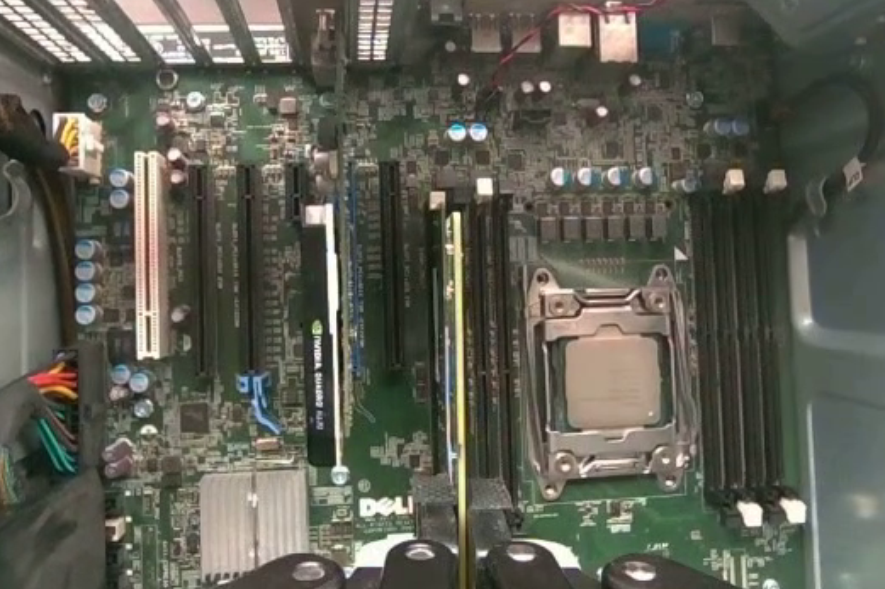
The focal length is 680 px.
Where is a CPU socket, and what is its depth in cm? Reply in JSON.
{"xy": [608, 398], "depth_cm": 29.9}
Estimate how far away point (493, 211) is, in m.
0.300
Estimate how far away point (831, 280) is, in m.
0.296
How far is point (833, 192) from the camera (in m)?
0.291
